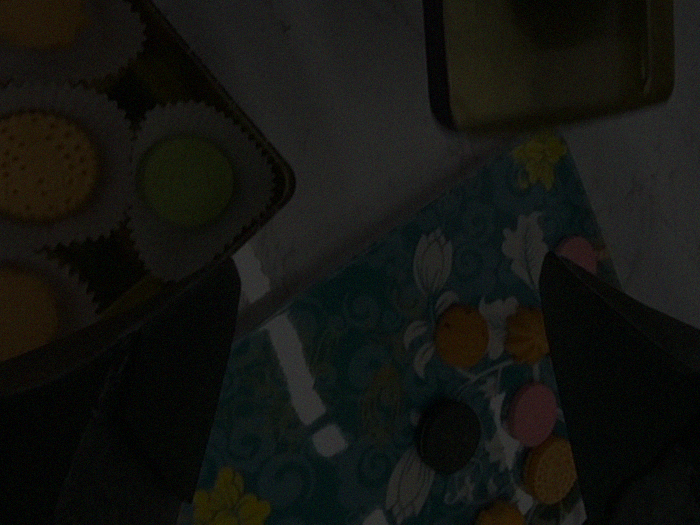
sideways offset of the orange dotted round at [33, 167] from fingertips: 15.5 cm to the left
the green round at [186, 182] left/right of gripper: left
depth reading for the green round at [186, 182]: 28.9 cm
